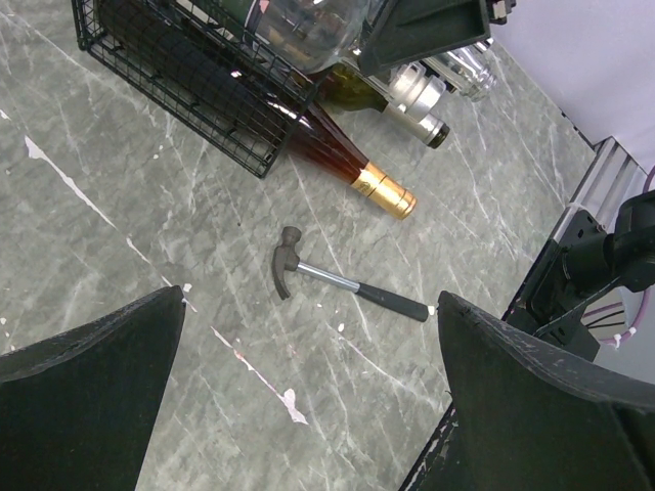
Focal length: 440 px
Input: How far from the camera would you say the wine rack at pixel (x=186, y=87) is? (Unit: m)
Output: Depth: 0.388 metres.
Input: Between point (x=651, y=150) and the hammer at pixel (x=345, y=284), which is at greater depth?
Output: My answer is point (x=651, y=150).
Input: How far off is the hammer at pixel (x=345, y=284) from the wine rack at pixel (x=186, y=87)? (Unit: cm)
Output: My estimate is 22.8 centimetres.
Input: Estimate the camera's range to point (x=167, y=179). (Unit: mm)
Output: The depth is 389 millimetres.
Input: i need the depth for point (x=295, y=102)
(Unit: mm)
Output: Approximately 389 millimetres.
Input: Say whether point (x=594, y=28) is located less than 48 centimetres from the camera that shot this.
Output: no
